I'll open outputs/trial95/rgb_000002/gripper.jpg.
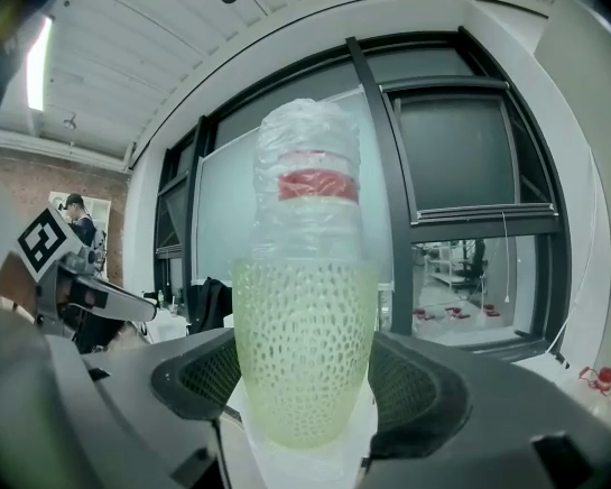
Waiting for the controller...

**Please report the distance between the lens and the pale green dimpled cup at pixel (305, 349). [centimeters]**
6.2

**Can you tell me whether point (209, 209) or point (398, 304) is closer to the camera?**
point (398, 304)

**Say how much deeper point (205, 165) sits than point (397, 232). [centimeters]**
78.0

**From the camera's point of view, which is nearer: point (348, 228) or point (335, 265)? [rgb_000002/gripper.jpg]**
point (335, 265)

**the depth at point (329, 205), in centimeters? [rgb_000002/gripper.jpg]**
29.5

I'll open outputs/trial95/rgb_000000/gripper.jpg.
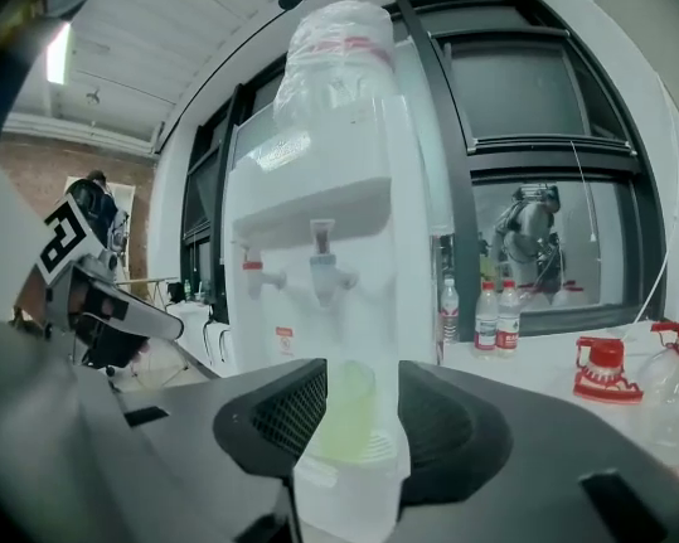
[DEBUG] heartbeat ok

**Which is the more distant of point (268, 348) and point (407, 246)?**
point (268, 348)

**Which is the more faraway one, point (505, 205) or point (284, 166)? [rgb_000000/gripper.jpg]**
point (505, 205)

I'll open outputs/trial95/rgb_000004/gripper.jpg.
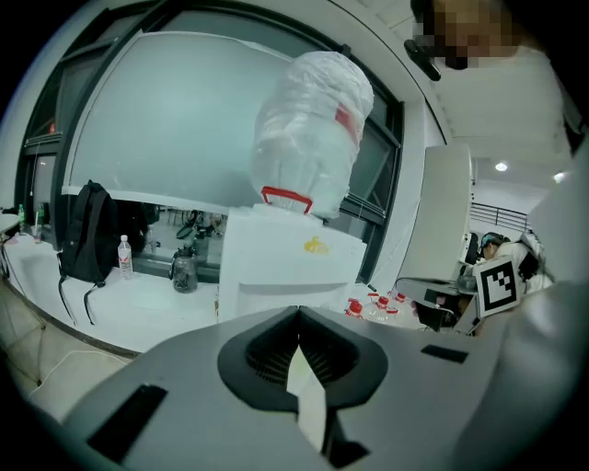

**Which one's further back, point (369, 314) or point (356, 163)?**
point (356, 163)

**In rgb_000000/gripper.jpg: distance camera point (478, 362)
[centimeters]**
42.4

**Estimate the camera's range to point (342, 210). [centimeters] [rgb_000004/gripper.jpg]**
102.3

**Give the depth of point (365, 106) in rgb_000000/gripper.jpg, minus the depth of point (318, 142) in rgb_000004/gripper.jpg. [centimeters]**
-5.5

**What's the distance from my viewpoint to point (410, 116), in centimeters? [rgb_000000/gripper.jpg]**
14.8

